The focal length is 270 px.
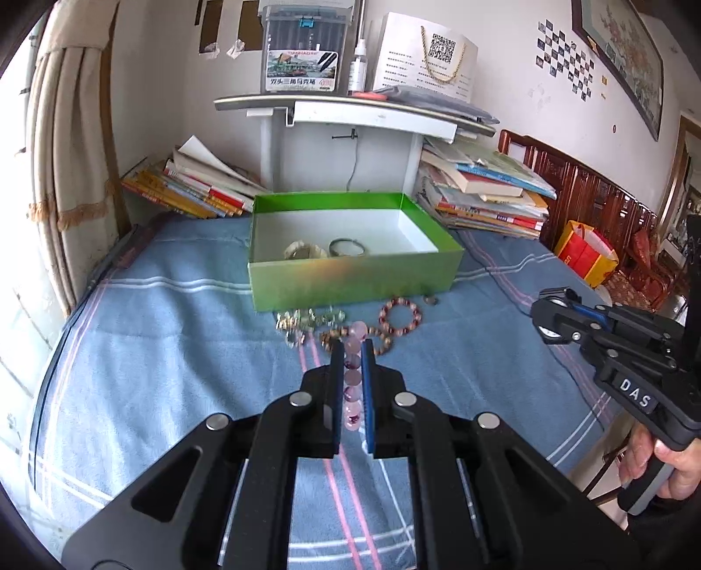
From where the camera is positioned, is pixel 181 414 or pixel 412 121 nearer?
pixel 181 414

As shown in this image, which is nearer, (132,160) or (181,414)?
(181,414)

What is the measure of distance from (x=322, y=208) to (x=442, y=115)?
0.853ft

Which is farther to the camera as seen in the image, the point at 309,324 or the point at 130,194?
the point at 130,194

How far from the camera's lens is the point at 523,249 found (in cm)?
51.8

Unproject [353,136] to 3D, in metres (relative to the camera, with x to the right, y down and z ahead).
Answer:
(0.007, -0.322, 0.554)

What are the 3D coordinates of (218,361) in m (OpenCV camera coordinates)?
(-0.138, 0.087, 0.249)

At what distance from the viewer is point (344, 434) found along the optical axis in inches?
8.22

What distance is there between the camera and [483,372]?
0.274 m

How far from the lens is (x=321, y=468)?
7.12 inches

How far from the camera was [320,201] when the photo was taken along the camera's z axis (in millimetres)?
455

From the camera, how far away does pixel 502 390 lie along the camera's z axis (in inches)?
9.95

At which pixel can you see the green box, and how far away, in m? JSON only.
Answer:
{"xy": [351, 272], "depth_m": 0.310}

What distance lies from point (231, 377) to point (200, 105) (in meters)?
0.580

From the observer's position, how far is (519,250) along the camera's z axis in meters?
0.512

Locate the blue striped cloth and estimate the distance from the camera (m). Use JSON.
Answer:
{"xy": [167, 351], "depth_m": 0.243}

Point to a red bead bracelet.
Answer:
[400,312]

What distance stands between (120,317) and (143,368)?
105mm

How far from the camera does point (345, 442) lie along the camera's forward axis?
20.3cm

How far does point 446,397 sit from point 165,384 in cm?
29.0
